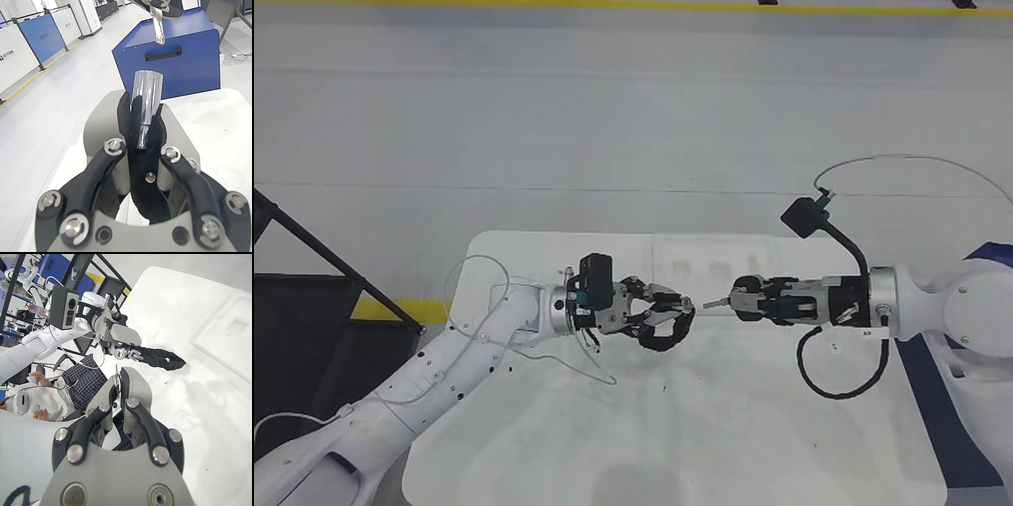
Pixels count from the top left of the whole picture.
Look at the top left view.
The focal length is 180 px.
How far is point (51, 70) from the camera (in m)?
3.844
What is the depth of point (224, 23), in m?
2.253
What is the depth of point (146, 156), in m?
0.108
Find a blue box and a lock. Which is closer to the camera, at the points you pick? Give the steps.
Blue box: pixel (170, 58), depth ≈ 69.2 cm
Lock: pixel (144, 106), depth ≈ 11.8 cm
Comparison: 11.8 < 69.2
Answer: lock
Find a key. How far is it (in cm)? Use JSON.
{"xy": [158, 26], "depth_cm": 14.0}
